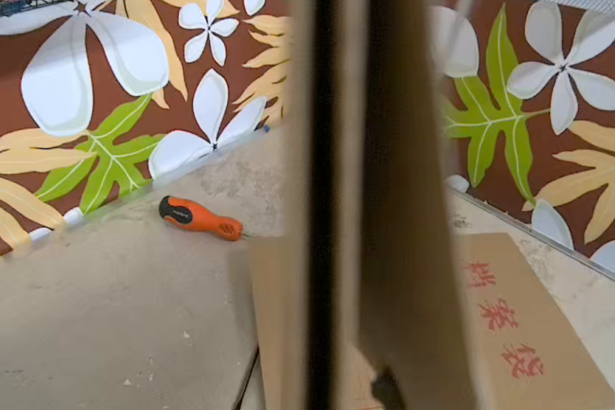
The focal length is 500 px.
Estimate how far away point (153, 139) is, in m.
0.699
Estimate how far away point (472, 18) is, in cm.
64.5
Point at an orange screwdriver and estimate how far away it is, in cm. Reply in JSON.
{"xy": [183, 212], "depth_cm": 61.0}
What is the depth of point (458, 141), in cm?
75.1
